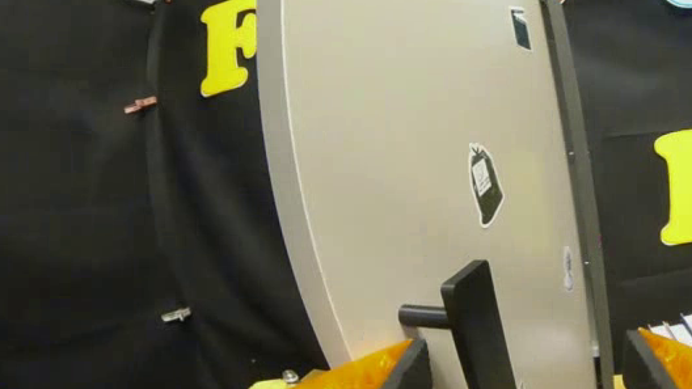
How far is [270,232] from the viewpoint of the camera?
1039mm

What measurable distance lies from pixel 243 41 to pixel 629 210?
1014mm

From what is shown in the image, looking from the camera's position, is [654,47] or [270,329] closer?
[654,47]

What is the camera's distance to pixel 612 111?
2.356 ft

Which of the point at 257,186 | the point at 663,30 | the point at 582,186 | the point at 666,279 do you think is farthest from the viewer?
the point at 257,186

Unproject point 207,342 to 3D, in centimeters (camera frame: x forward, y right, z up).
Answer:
(118.3, -45.8, -49.3)

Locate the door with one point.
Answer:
[406,127]

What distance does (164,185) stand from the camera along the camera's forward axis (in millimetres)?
1155

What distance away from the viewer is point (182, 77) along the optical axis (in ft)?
3.630

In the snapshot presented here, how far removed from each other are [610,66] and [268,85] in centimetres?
83.2

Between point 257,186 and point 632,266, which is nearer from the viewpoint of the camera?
point 632,266

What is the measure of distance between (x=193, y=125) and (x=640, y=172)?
1.093m

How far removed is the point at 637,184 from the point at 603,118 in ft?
0.575

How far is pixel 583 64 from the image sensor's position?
727 millimetres

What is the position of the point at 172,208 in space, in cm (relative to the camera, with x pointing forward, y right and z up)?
(116.1, -50.9, -5.5)

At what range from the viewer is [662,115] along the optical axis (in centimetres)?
67.5

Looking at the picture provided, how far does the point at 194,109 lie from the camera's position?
1096mm

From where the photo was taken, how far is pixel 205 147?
109.3 cm
